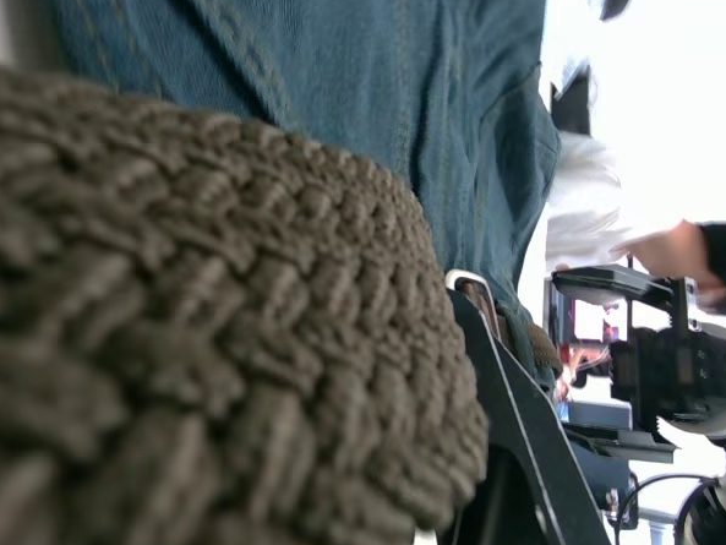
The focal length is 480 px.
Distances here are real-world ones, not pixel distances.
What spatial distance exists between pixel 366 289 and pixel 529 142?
328 mm

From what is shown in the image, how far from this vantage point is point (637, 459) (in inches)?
9.07

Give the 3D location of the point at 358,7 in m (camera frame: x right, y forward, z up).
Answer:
(-0.002, 0.148, 0.081)

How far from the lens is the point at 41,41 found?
0.259 feet

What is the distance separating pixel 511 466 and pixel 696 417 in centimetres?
23.5

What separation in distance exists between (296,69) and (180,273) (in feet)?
0.307

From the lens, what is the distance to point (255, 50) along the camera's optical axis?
10.4 cm

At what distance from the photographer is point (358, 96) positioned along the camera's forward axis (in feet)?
0.495

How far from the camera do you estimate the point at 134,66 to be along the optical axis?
0.280 ft

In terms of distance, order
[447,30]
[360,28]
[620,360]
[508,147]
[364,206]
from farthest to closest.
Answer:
1. [508,147]
2. [620,360]
3. [447,30]
4. [360,28]
5. [364,206]

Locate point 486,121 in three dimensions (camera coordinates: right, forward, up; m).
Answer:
(0.081, 0.318, 0.099)

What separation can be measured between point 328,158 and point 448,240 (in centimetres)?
16.2

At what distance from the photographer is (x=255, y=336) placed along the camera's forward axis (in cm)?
4.8

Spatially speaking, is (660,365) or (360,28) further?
(660,365)

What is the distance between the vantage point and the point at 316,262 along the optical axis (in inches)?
2.22

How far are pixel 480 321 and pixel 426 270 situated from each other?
16 millimetres

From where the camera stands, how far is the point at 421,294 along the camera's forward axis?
2.54 inches

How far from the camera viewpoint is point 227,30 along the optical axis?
0.096 metres

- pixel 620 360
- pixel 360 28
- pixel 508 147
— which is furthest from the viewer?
pixel 508 147

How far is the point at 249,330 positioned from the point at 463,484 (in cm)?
3.1

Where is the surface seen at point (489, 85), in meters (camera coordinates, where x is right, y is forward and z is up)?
(0.079, 0.301, 0.117)

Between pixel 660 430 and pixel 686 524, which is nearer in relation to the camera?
pixel 660 430
